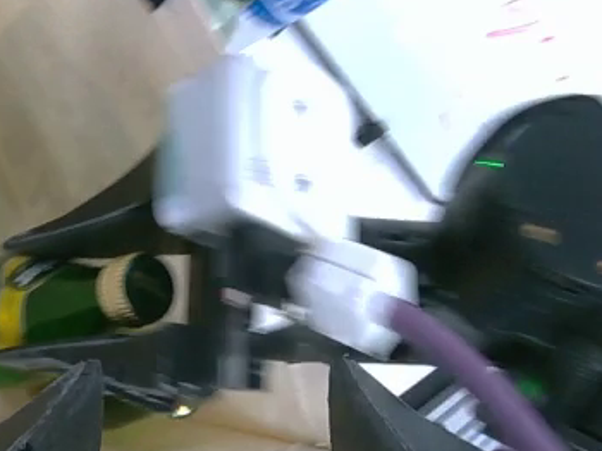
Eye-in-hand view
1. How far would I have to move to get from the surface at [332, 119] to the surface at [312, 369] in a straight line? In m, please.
Looks like 0.190 m.
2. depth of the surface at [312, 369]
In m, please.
Roughly 0.335 m.
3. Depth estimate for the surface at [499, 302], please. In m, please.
0.206 m.
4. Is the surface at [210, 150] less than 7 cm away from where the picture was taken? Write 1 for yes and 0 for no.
0
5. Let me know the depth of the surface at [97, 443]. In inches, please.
Looks like 5.1 in.
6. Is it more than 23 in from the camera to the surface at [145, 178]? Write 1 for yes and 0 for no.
0
